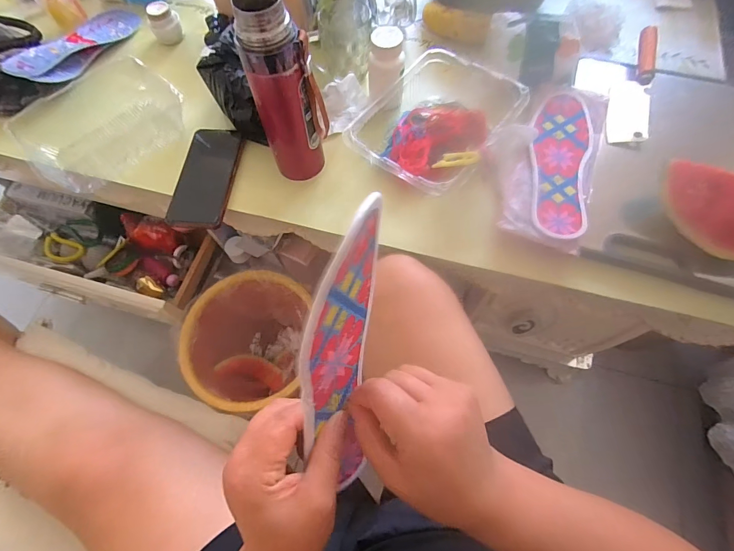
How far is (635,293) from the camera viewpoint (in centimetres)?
43.2

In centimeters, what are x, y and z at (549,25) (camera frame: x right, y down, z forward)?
(25.7, -35.3, 51.6)

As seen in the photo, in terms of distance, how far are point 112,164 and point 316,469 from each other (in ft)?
1.783

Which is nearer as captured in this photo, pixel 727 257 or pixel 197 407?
pixel 727 257

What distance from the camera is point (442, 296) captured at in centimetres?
43.9

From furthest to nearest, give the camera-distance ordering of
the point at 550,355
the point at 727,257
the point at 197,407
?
the point at 550,355 > the point at 197,407 > the point at 727,257

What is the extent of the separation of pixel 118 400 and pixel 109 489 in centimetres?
15.1

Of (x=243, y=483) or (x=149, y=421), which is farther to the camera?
(x=149, y=421)

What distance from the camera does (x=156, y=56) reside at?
0.664 meters

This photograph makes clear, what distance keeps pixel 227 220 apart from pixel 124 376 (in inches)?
12.83

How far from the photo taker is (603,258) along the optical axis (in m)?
0.430

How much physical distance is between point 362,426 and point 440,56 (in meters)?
0.528

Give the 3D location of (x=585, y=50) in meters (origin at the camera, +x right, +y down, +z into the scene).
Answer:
(0.363, -0.372, 0.605)

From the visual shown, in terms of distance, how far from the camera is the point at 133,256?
77.4cm

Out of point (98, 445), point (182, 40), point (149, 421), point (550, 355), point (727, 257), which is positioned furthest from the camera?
point (550, 355)

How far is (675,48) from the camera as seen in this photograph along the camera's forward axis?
597 millimetres

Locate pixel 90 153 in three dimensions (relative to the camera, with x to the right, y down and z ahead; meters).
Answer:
(-0.412, -0.182, 0.543)

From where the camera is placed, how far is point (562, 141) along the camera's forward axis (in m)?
0.501

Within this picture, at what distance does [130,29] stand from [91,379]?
2.049 ft

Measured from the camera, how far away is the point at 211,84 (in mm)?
520

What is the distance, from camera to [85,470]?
41.3 centimetres

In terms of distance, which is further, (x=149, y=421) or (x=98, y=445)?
(x=149, y=421)

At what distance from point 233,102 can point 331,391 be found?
436 millimetres
